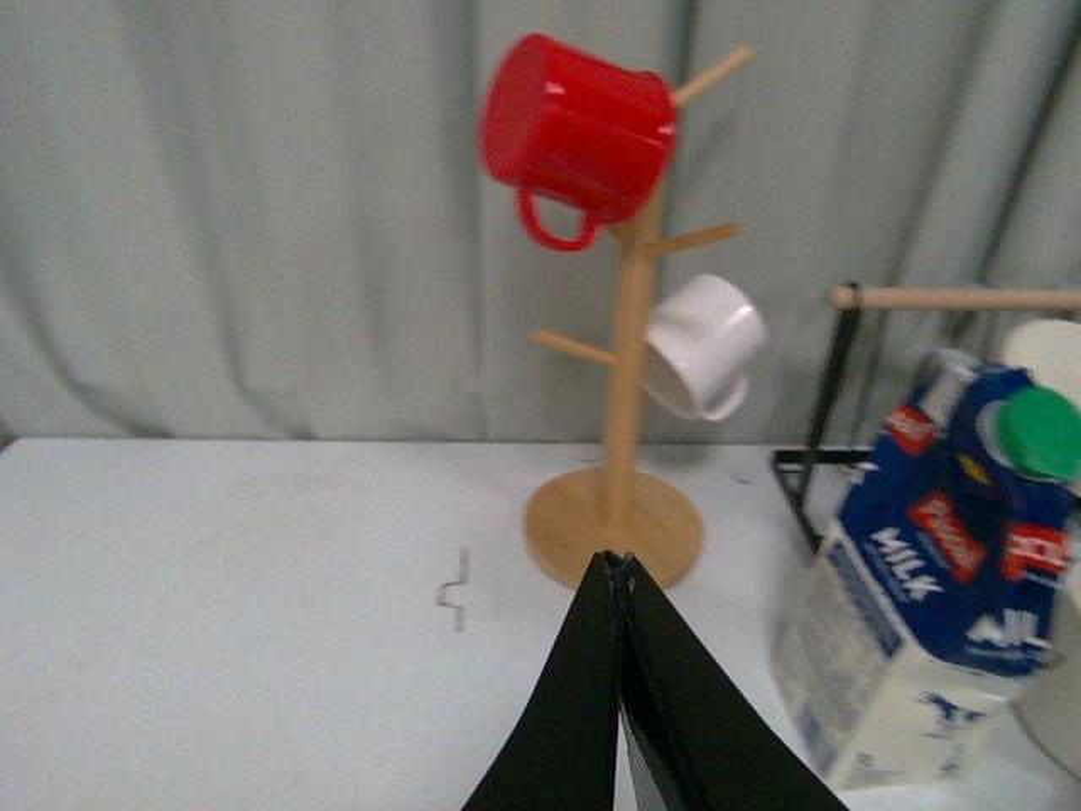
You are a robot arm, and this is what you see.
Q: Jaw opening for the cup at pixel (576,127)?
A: That'd be about 9 centimetres.
